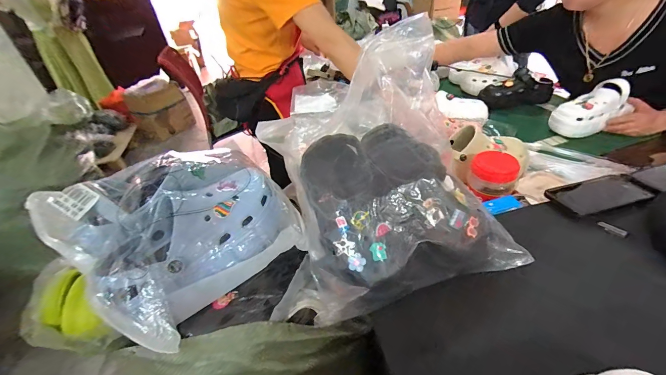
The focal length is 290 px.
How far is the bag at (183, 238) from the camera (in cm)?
42.1
